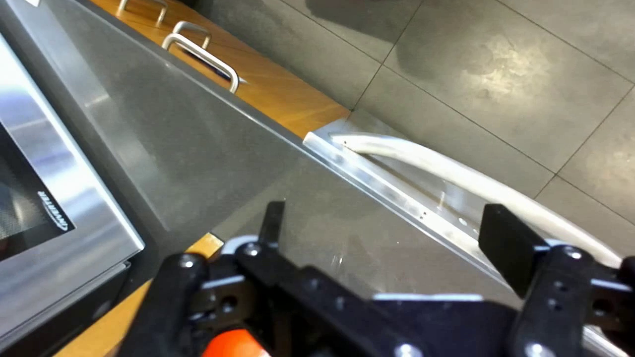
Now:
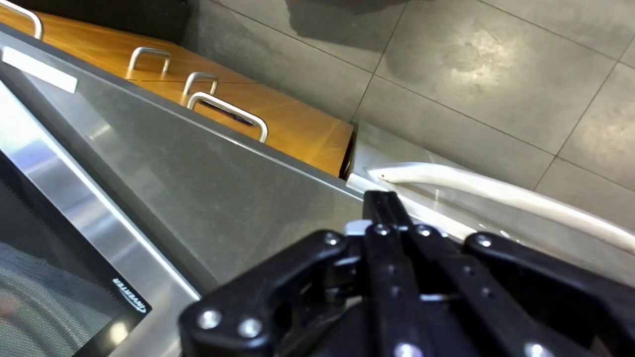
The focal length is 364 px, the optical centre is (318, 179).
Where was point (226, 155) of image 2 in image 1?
[178, 89]
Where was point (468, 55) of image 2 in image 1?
[481, 58]
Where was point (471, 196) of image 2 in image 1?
[433, 177]
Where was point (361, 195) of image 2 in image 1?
[309, 151]
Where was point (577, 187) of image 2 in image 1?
[573, 209]
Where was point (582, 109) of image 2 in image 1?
[590, 129]
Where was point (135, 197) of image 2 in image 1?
[86, 123]
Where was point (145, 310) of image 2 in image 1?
[66, 228]
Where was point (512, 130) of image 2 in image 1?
[514, 141]
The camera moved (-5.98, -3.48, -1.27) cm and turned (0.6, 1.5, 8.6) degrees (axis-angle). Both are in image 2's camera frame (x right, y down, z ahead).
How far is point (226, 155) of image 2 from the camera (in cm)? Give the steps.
Match in image 1: (178, 89)
Lens distortion: small
Without the rotation = (178, 89) rotated by (-0.6, -1.5, -8.6) degrees = (156, 115)
Shift in x = 156 - 226 = -70 px
Pixels from centre = 156 - 318 = -162 px
Depth = (focal length · move right - pixels from centre · move ahead) / shift = (364 · (-5.98) - (-162) · (-1.27)) / (-70) = (-2176.72 - 205.74) / (-70) = -2382.46 / (-70) = 34.0 cm
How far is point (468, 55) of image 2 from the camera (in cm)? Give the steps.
Match in image 1: (481, 58)
Lens distortion: small
Without the rotation = (481, 58) rotated by (-0.6, -1.5, -8.6) degrees = (450, 42)
Shift in x = 450 - 468 = -18 px
Pixels from centre = 450 - 318 = 132 px
Depth = (focal length · move right - pixels from centre · move ahead) / shift = (364 · (-5.98) - 132 · (-1.27)) / (-18) = (-2176.72 - (-167.64)) / (-18) = -2009.08 / (-18) = 111.6 cm
